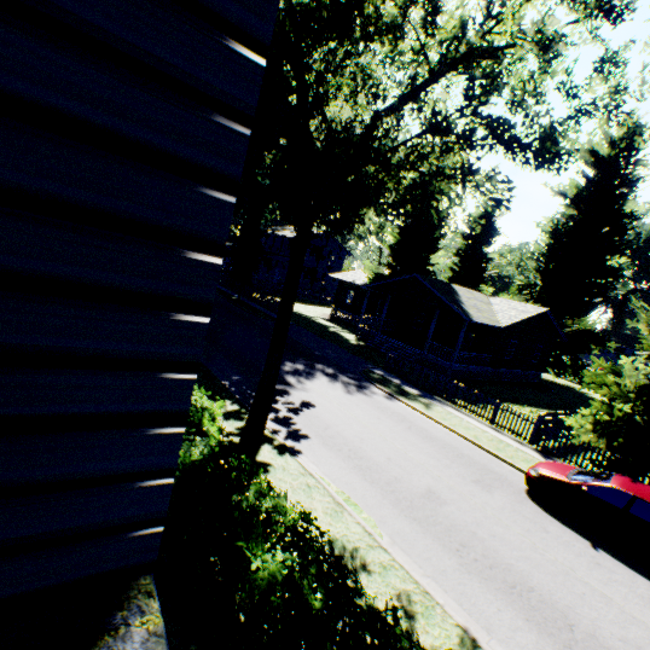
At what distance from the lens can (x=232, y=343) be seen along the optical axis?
21.5 metres

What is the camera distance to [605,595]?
907 centimetres

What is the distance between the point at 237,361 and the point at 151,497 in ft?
58.6

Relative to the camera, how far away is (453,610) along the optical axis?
7.33 m

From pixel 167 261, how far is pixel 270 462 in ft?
33.5

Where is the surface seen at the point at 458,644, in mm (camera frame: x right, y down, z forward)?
(2202, 5310, 6495)

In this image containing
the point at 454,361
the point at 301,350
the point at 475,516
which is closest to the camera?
the point at 475,516

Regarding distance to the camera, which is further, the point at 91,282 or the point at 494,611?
the point at 494,611

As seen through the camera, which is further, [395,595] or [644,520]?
[644,520]

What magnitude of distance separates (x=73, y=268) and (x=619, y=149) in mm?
47719

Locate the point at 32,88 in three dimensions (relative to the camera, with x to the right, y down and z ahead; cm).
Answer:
(-56, -45, 71)

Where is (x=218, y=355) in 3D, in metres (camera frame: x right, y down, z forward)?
(-5.26, 1.51, 18.66)

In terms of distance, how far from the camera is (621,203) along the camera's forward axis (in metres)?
35.7

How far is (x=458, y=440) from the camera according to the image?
53.6 feet

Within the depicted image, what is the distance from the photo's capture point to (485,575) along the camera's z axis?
853cm

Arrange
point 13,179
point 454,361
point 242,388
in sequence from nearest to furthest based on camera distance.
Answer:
point 13,179, point 242,388, point 454,361

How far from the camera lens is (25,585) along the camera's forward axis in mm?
960

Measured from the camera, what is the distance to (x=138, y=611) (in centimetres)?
107

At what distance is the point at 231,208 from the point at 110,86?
35cm

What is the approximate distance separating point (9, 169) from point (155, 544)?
1.07 m

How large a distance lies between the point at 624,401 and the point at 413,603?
12.5 metres

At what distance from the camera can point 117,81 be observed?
79cm
